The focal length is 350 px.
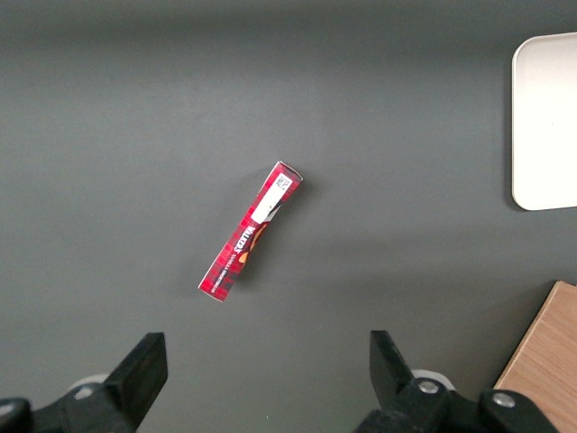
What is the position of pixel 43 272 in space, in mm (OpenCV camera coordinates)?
(-413, 86, 580)

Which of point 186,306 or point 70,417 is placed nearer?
point 70,417

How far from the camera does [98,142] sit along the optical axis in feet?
1.79

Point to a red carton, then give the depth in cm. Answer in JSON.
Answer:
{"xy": [249, 230], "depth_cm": 49.6}

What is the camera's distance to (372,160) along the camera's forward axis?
0.55 metres

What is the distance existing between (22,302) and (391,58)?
720 millimetres

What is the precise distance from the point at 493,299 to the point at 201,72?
600 mm

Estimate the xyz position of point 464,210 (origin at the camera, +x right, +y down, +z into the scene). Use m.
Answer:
(0.281, -0.017, 0.564)

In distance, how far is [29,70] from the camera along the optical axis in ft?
1.73

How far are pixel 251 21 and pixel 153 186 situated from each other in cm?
29.2

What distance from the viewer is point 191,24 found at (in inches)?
20.36

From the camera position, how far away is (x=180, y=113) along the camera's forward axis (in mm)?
539

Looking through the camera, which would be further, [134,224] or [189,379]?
[189,379]

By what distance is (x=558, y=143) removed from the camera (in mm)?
549

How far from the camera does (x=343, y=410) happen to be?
62.8 cm

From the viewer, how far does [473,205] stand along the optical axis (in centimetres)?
56.3

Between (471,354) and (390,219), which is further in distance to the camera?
(471,354)

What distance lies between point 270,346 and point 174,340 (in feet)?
0.56
